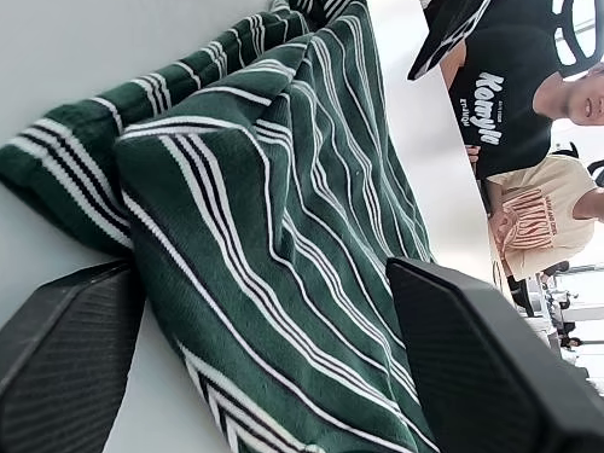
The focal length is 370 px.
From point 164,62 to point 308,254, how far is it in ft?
0.282

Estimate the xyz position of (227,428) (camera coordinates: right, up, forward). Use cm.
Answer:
(-2.0, -5.5, 9.7)

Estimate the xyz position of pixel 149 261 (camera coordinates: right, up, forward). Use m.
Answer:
(-0.035, -0.008, 0.081)

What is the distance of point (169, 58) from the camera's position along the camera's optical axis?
12.2cm

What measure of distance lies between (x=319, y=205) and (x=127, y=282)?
10.3 cm

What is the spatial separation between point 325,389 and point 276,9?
6.99 inches

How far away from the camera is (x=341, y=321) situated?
15.1 cm

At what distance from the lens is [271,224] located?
10.7 centimetres

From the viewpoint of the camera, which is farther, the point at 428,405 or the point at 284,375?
the point at 284,375

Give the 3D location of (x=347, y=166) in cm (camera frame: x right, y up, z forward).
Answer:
(2.4, 3.2, 20.0)

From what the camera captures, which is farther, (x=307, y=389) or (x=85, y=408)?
(x=307, y=389)

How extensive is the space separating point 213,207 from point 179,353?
38 mm

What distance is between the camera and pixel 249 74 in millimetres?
113

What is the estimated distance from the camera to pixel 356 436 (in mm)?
130

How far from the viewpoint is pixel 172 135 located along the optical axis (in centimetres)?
7.9

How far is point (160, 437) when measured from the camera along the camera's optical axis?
0.090 metres

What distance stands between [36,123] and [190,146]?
0.034 meters

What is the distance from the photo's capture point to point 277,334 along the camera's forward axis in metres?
0.107

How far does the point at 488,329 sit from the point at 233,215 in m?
0.060

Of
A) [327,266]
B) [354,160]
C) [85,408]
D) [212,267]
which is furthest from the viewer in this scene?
[354,160]

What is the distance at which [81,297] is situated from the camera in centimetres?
6.2

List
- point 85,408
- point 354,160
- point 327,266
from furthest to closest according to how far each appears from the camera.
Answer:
point 354,160, point 327,266, point 85,408

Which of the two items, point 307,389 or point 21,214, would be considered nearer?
point 21,214
